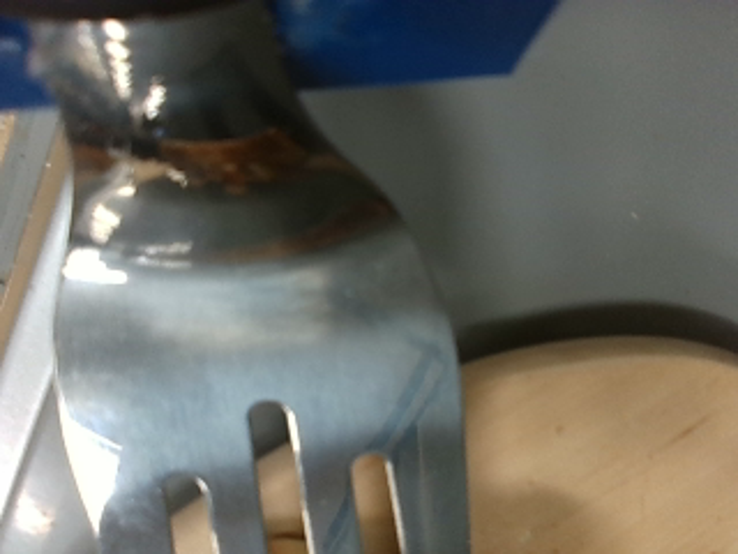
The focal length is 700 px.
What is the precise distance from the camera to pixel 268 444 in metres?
0.13

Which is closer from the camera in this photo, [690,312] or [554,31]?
[554,31]

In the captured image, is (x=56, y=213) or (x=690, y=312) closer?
(x=56, y=213)

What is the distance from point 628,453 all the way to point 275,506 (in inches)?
2.40

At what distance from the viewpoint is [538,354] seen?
4.67 inches

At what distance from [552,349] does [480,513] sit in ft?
0.10

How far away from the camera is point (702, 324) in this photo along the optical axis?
0.448ft

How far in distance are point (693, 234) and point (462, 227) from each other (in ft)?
0.14

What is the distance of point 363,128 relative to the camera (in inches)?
4.51

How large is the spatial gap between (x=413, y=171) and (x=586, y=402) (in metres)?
0.05

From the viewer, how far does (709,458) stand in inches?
4.96

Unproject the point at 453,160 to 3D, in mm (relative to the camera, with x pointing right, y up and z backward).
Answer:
(12, 19, -118)

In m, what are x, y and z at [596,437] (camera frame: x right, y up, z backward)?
(0.037, -0.028, -0.121)

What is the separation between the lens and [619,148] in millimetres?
122

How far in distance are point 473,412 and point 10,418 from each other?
8.1 cm

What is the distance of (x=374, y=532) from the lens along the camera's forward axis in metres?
0.12

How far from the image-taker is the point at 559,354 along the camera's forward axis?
0.12m

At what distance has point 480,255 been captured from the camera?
125mm

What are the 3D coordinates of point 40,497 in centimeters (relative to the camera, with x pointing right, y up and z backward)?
(-6.3, -4.1, -13.1)
